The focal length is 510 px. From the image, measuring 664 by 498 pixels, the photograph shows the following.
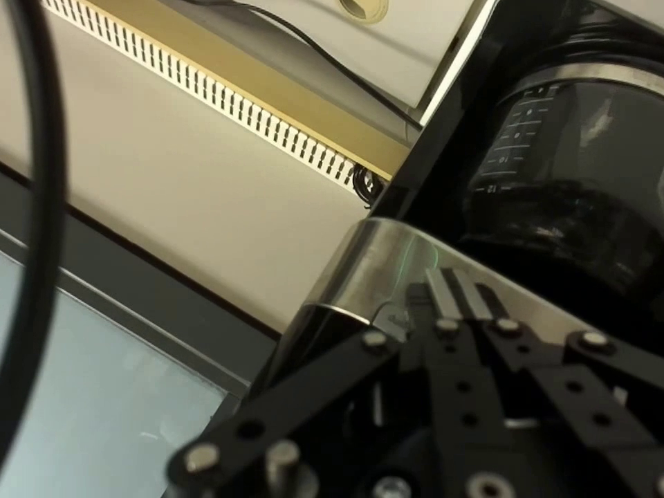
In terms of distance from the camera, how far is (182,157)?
61.1cm

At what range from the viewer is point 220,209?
0.592m

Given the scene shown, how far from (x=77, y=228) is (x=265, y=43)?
12.55 inches

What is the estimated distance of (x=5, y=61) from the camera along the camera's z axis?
2.029 feet

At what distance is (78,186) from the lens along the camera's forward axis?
0.586 meters

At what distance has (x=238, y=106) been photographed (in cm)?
60.5

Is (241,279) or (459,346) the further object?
(241,279)

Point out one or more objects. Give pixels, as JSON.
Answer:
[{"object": "silver band", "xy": [389, 256]}]

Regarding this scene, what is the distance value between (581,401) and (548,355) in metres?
0.025

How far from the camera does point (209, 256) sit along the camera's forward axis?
570 mm

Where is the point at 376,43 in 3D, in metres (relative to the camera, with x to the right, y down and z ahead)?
(0.055, -0.251, 0.618)

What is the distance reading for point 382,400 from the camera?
0.120 meters

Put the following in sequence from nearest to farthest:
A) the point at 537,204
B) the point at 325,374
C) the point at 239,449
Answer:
the point at 239,449, the point at 325,374, the point at 537,204

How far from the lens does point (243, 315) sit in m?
0.562

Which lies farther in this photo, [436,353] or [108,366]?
[108,366]

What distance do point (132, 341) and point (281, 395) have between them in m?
0.554

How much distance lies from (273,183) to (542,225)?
0.417m

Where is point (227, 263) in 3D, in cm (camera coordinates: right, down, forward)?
(-11.5, 1.6, 57.0)
